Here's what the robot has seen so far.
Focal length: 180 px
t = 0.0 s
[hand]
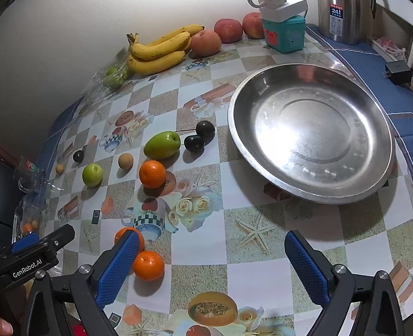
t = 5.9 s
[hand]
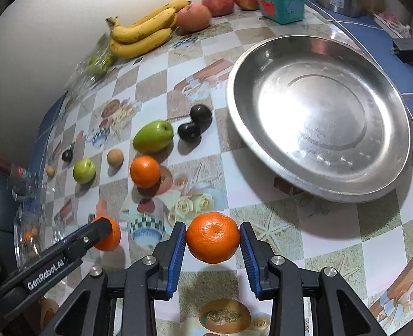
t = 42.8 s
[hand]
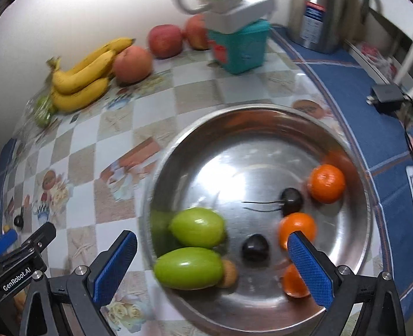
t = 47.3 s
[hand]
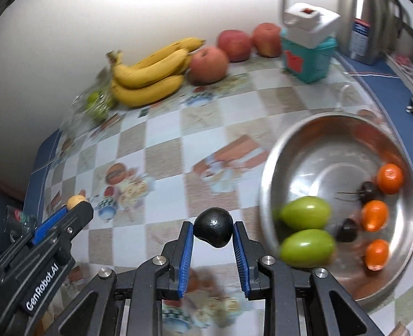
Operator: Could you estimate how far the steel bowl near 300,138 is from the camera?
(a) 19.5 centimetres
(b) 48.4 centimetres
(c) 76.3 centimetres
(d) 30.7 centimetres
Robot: (a)
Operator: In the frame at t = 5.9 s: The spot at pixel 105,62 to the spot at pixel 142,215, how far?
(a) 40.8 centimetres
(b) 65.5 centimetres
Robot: (a)
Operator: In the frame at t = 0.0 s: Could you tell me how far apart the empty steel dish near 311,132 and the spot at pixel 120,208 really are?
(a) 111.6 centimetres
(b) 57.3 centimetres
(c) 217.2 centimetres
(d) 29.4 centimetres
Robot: (d)
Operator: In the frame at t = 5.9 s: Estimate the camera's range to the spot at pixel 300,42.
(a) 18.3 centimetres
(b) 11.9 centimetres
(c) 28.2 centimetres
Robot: (a)
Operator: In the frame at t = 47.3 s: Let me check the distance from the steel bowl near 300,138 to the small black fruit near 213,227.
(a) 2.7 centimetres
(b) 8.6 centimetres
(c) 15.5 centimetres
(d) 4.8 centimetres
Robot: (c)
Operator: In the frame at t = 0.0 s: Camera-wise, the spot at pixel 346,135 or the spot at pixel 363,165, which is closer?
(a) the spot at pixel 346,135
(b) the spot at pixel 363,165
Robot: (b)
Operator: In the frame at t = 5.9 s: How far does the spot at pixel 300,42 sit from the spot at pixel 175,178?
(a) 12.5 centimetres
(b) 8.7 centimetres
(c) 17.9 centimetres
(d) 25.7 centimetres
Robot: (d)
